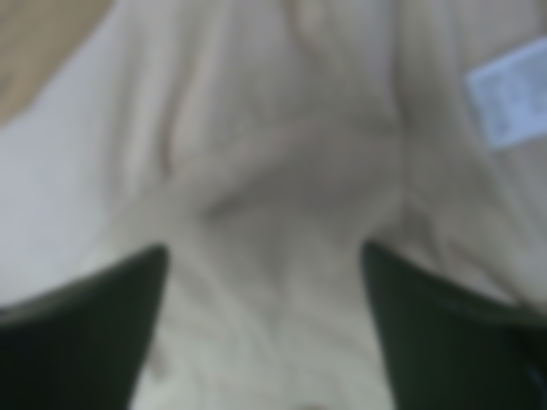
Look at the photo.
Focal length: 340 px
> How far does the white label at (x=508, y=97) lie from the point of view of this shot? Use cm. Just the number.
12.2
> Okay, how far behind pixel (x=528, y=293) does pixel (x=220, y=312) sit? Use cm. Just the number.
5.5
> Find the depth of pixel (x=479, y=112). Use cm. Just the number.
12.7
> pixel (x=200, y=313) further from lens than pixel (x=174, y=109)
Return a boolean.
True
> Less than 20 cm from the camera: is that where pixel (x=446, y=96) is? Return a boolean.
True
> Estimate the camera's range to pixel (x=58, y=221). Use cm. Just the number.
21.1
